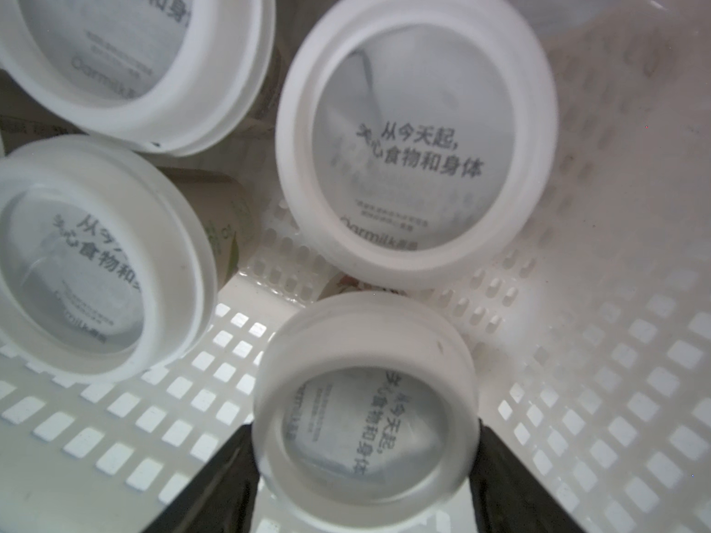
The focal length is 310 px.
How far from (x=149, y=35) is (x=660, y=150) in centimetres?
18.8

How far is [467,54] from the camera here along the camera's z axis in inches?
2.87

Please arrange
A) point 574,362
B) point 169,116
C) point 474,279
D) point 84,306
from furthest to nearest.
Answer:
point 474,279
point 574,362
point 84,306
point 169,116

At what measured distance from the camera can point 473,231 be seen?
0.259ft

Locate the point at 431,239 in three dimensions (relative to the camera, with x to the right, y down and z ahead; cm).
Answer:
(2.1, -0.7, 8.3)

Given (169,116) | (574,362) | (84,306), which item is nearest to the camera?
(169,116)

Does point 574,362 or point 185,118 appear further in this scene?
point 574,362

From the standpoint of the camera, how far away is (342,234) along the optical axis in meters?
0.080

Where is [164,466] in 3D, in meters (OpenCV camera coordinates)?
(-0.060, 0.058, 0.097)

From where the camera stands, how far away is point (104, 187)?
0.262 ft

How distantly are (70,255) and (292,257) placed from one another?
89 millimetres

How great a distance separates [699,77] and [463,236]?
134 mm

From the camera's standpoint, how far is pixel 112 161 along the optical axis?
0.083 meters

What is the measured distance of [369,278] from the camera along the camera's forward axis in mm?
84

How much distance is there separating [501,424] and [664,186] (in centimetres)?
11.8

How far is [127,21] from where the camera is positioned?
0.081 metres

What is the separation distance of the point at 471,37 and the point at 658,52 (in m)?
0.124

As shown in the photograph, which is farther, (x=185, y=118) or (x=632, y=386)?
(x=632, y=386)

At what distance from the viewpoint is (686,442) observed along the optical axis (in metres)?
0.090

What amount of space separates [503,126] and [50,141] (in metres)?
0.120

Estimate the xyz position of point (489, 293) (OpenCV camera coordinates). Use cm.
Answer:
(6.9, 1.3, 15.9)

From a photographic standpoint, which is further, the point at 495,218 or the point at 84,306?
the point at 84,306

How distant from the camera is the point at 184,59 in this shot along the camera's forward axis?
7.1 centimetres
